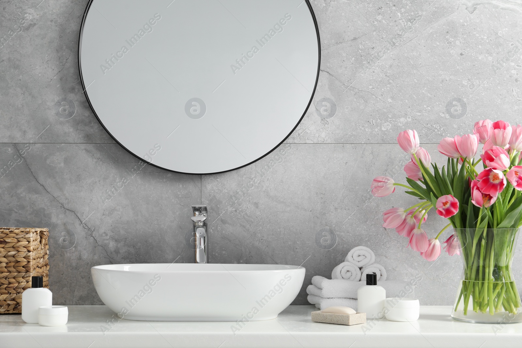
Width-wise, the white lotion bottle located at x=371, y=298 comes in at seven centimetres.
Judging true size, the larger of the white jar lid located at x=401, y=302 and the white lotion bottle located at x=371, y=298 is the white lotion bottle.
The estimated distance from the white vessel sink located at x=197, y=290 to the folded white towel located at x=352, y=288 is forty-one centimetres.
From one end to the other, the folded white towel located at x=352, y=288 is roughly twenty-seven centimetres.
